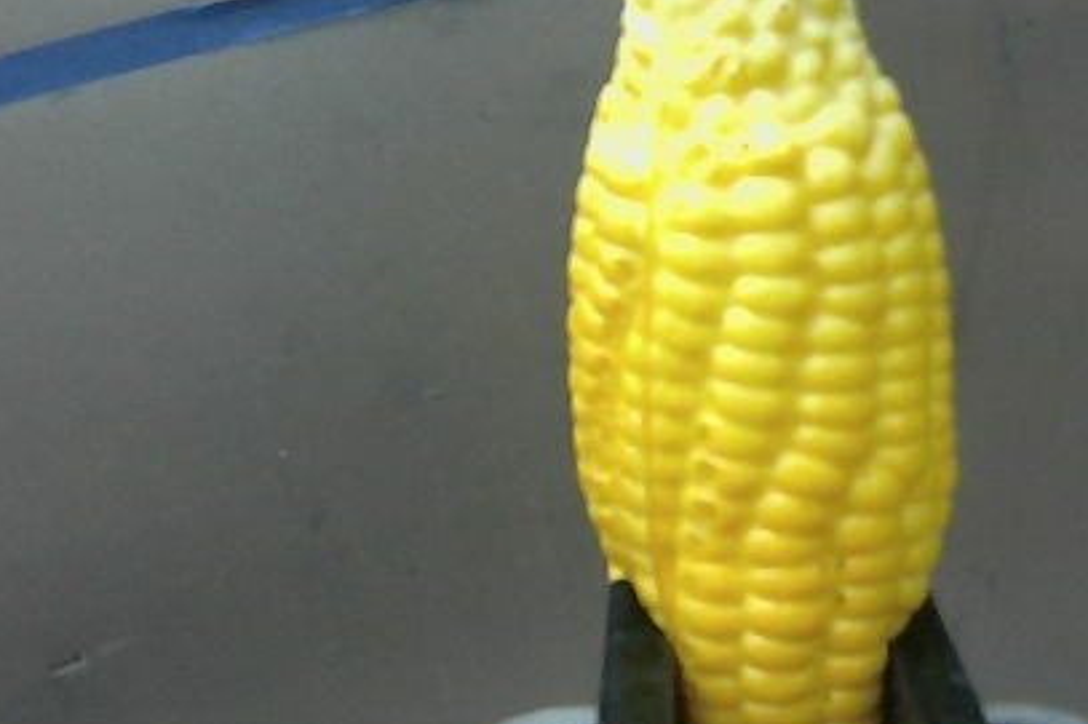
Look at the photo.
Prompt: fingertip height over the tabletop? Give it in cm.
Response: I'd estimate 11 centimetres.

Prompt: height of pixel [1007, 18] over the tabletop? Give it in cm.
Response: It's 0 centimetres up.

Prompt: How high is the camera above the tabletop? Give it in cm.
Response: The camera is at 26 centimetres.

